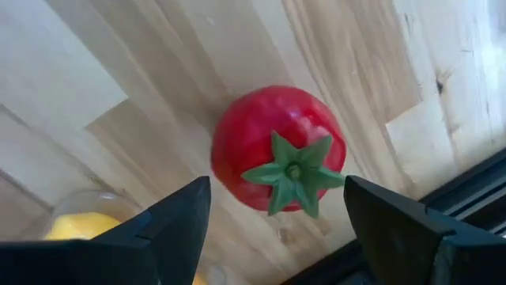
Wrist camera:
Q: Is the left half of the image free of the yellow lemon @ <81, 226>?
A: no
Q: If the picture were mirrored top-to-bottom, would the yellow lemon then sit nearer the bottom edge than the tomato @ <278, 150>?
A: no
Q: In photo terms, if a rope tied to the yellow lemon is pulled rightwards, does the yellow lemon move away from the centre or toward the centre?
A: toward the centre
Q: In OpenGL-style texture coordinates with v = 0 at the bottom of the image, which has the greater v, the yellow lemon or the tomato @ <278, 150>?
A: the tomato
